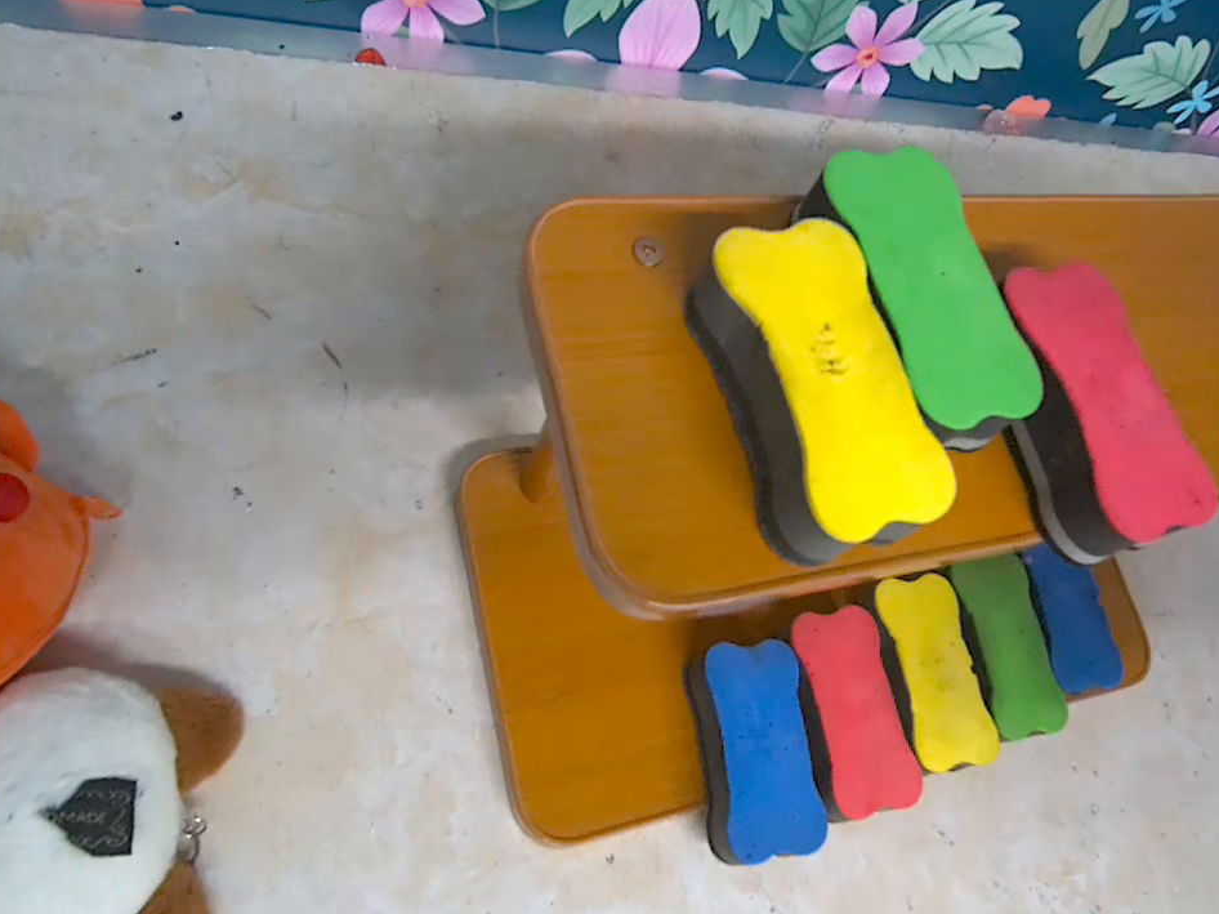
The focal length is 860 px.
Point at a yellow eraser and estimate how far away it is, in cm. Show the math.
Location: (794, 279)
Edges: (778, 231), (896, 525)
Apparent size = √((896 - 778)² + (525 - 231)²) = 317 px
True size ≈ 6.7 cm
Depth = focal length · true size / apparent size = 860 · 6.7 / 317 = 18.2 cm
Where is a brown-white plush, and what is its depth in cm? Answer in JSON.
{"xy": [12, 826], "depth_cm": 22.1}
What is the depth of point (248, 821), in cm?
27.0
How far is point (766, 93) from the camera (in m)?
0.472
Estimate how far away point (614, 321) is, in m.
0.198
